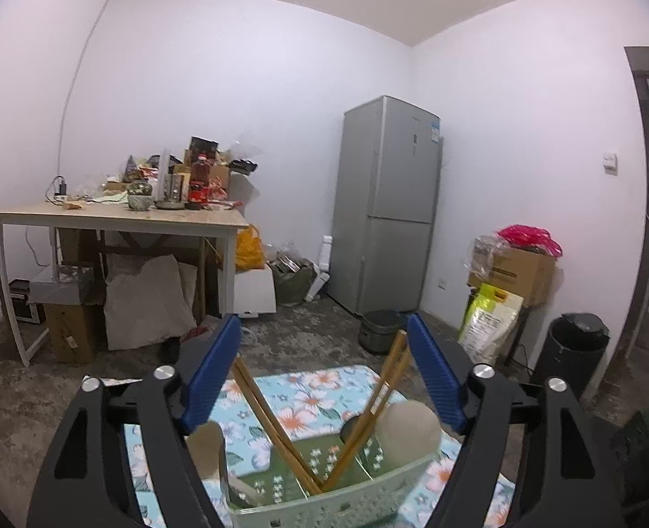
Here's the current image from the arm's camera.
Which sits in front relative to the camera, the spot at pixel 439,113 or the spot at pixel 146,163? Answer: The spot at pixel 146,163 is nearer the lens.
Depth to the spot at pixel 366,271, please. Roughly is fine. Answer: Roughly 1.9 metres.
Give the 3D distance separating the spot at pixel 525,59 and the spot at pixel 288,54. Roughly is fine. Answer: Around 1.9 metres, point to point.
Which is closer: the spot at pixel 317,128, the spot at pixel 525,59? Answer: Going with the spot at pixel 525,59.
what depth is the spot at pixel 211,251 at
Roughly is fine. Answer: Approximately 1.7 metres.
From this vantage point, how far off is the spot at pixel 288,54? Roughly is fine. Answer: Maybe 1.9 metres.
